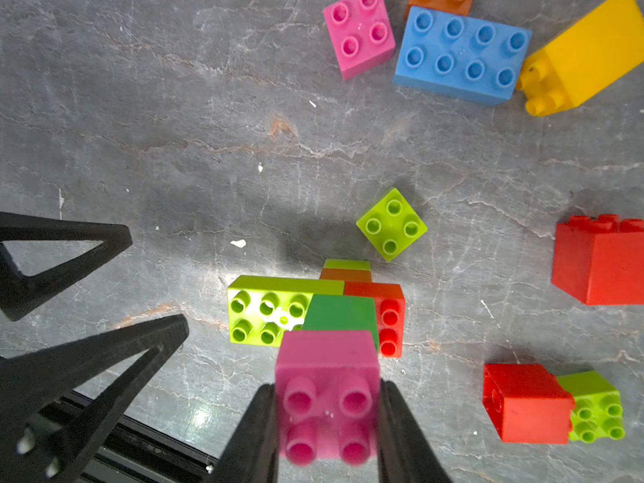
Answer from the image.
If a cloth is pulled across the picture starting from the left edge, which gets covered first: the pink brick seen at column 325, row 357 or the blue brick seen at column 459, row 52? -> the pink brick
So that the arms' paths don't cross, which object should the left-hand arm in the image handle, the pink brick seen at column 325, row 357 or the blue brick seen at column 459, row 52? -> the pink brick
